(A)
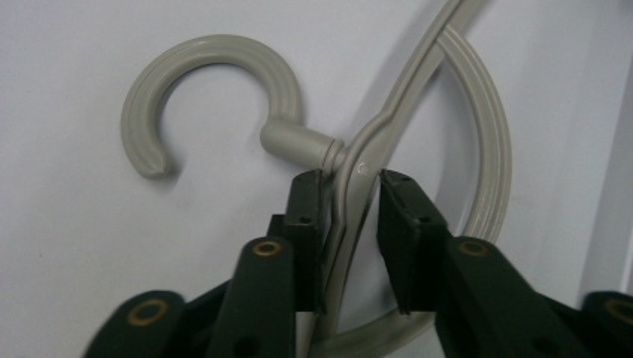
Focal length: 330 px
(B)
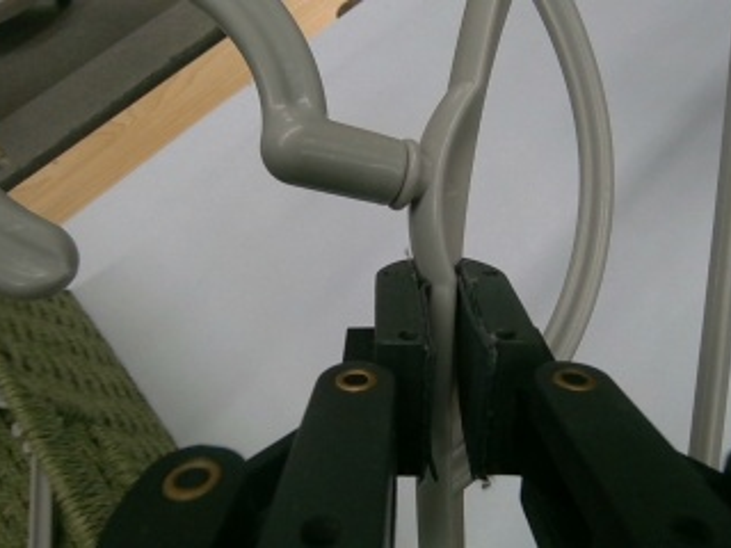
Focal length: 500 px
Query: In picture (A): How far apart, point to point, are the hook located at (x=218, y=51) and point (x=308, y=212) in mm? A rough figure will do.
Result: about 83 mm
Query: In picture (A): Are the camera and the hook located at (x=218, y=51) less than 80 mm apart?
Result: no
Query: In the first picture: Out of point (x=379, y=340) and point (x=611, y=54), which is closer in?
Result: point (x=379, y=340)
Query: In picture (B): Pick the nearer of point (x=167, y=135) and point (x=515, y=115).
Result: point (x=515, y=115)
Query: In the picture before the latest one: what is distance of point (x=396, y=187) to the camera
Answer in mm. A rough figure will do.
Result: about 83 mm
